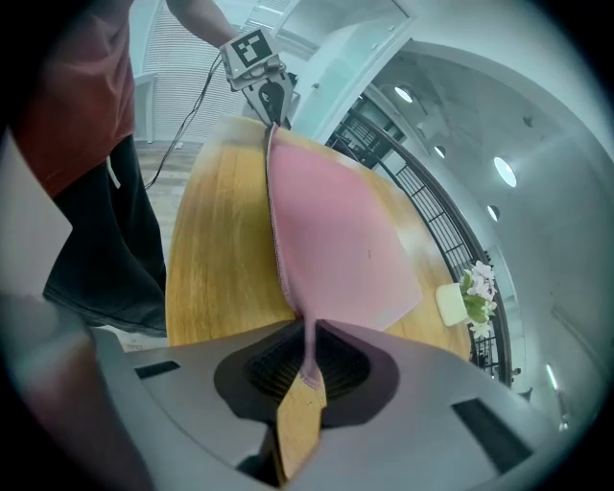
Measured from the camera, the mat at (336, 241) is 21 centimeters away.
Of the point at (435, 224) and the point at (219, 304), the camera is closer to the point at (219, 304).
The estimated depth of the point at (302, 114) from the camera is 189 centimeters.
The straight-line distance between the point at (219, 304) and the mat at (336, 241) is 16 centimeters.
Comparing how far the point at (221, 292) and the point at (307, 217) are from the camera, the nearer is the point at (221, 292).
